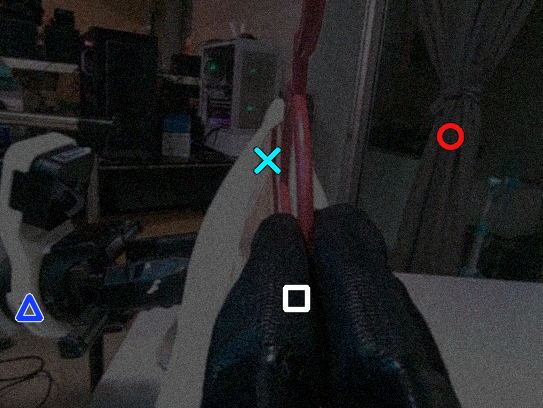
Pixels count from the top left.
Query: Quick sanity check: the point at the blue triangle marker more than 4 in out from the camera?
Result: yes
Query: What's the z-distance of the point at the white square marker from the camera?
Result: 2.5 in, roughly.
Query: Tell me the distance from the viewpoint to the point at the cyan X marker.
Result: About 6.4 in from the camera.
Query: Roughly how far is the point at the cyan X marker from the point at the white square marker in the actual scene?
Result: Straight line: 4.1 in.
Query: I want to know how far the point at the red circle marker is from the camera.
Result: Approximately 49.9 in.
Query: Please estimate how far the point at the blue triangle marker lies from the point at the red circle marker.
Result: ~50.8 in
